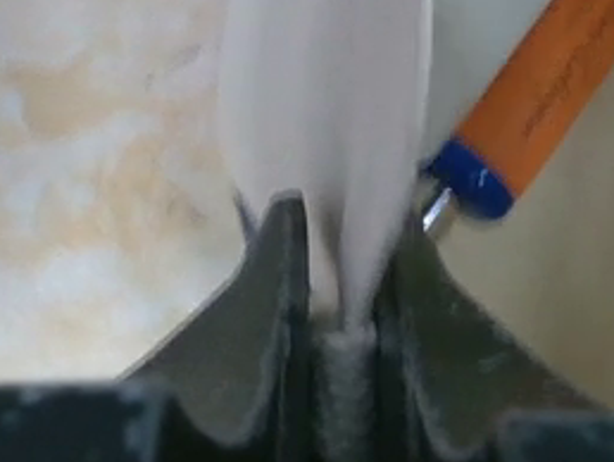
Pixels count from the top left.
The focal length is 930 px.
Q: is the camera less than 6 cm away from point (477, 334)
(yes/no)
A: No.
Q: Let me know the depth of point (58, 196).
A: About 33.1 cm.
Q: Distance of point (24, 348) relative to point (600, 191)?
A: About 24.3 cm.
